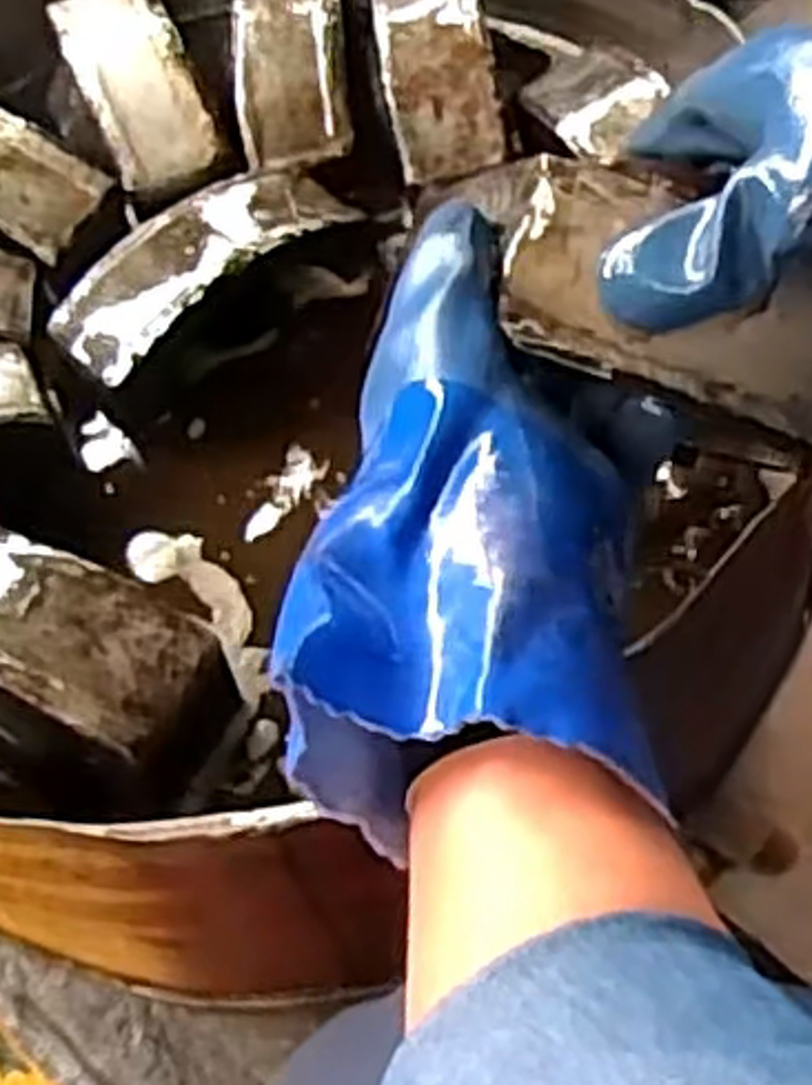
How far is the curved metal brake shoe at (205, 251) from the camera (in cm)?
67.3
